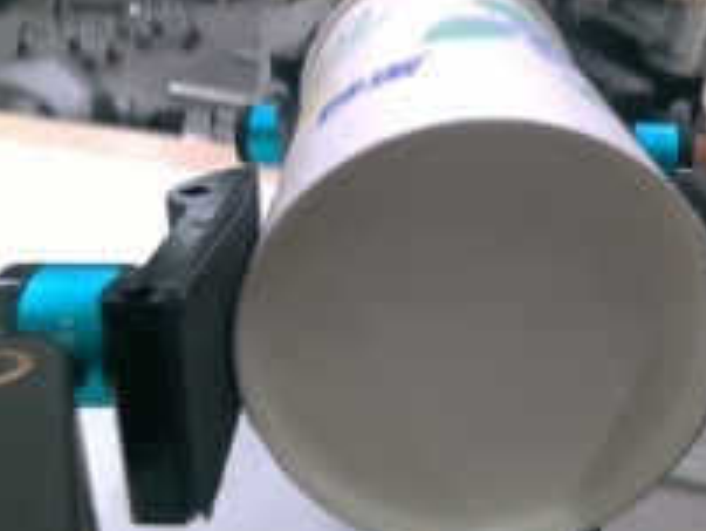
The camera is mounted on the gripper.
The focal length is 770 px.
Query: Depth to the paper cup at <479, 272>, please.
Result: 84 millimetres
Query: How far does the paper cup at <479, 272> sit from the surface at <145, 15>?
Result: 4230 millimetres
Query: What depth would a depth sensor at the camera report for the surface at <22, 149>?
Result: 513 millimetres
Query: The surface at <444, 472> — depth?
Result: 90 millimetres
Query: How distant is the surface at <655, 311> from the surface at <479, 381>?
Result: 21 millimetres
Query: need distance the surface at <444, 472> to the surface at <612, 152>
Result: 41 millimetres
